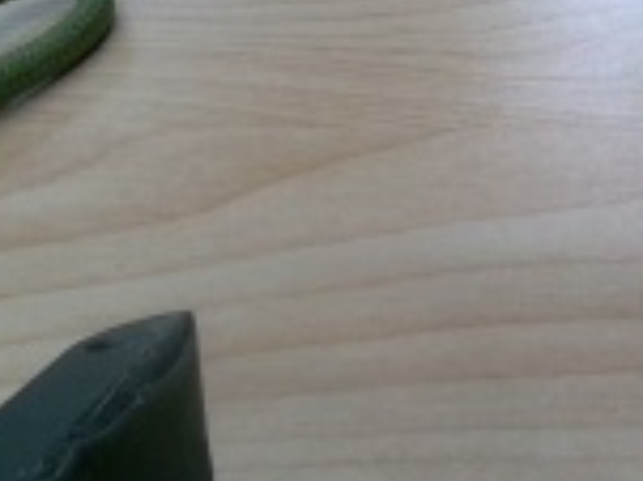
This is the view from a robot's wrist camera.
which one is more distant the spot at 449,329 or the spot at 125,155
My answer is the spot at 125,155.
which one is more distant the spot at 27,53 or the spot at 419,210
My answer is the spot at 27,53.
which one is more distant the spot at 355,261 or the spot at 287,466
My answer is the spot at 355,261.
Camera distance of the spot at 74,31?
Depth: 19.8 cm.
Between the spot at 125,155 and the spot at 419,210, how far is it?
I get 5.7 cm.
